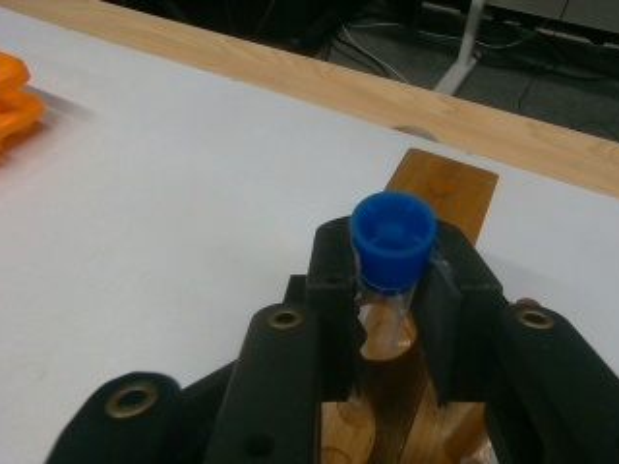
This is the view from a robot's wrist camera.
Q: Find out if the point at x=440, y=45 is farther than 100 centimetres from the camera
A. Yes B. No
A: A.
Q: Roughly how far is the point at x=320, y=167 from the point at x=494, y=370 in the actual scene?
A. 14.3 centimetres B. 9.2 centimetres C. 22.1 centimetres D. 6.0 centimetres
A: C.
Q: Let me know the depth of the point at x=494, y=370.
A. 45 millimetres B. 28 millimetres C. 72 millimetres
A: C.
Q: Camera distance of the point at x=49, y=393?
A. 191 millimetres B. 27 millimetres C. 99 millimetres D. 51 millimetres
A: A.
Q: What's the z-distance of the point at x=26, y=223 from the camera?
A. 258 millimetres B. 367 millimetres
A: A.
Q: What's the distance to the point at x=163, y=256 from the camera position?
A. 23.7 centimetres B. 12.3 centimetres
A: A.
